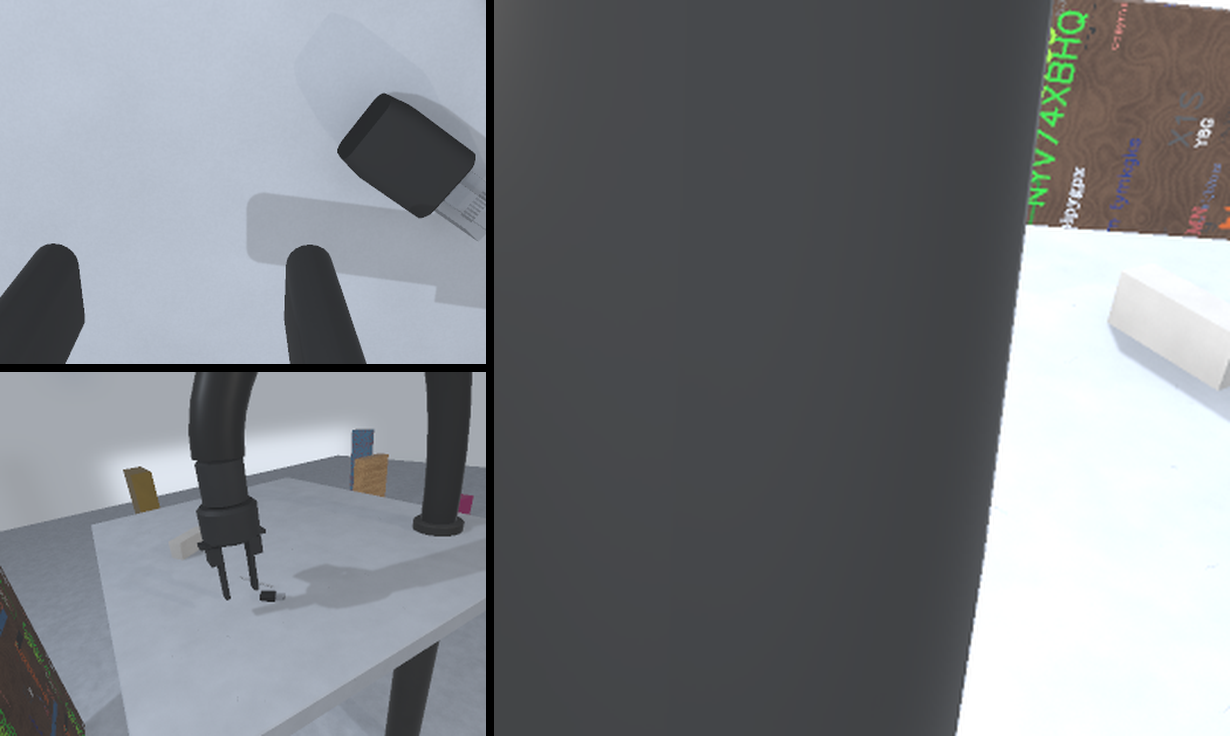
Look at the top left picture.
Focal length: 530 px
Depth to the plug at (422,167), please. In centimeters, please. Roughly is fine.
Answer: about 11 centimeters
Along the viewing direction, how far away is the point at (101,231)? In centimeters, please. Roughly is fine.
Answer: about 13 centimeters
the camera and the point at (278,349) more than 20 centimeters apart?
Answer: no
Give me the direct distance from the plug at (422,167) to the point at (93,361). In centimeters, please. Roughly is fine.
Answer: about 10 centimeters
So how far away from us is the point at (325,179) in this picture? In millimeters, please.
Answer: about 125 millimeters
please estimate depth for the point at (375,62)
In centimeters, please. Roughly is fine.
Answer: about 12 centimeters
